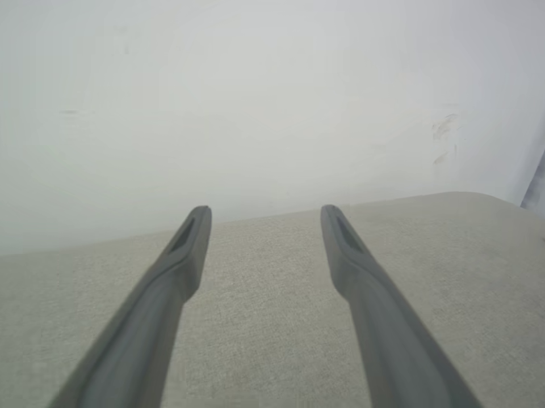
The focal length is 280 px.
Prompt: What's the range from the camera to the surface at (x=283, y=179)? I need it in mm. Just the number.
Response: 624

Prompt: the camera and the surface at (x=311, y=361) more than 130 millimetres apart?
Response: Yes.

Prompt: whats closer to the camera the surface at (x=485, y=61) or the surface at (x=278, y=108)
Response: surface at (x=278, y=108)

Prompt: depth of the surface at (x=43, y=230)
I need it in mm. Just the number.
Response: 505

Prompt: How far from the camera would you say the surface at (x=365, y=117) is? I need it in mm. Just the number.
Response: 629

